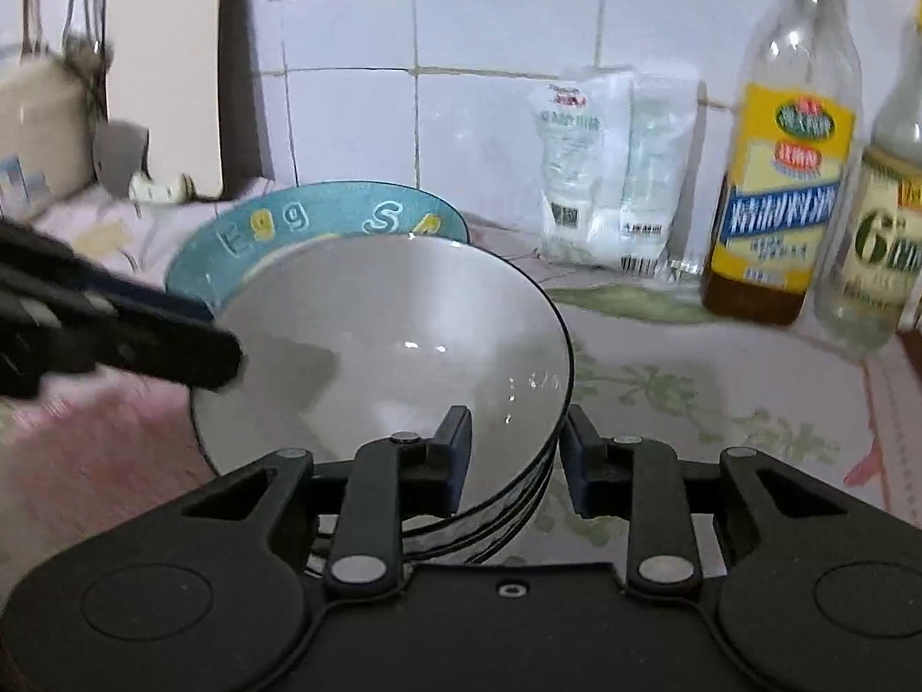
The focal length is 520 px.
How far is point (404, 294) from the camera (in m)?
0.176
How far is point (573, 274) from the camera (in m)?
0.373
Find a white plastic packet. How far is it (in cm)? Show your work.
Position in the image: (615, 134)
Endpoints: (542, 162), (683, 179)
Size in pixels = sqrt((683 - 542)^2 + (179 - 162)^2) = 142 px
Actual size: about 9.9 cm
Depth = focal length * actual size / size in pixels = 520 * 9.9 / 142 = 36.3 cm
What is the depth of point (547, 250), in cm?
38.7
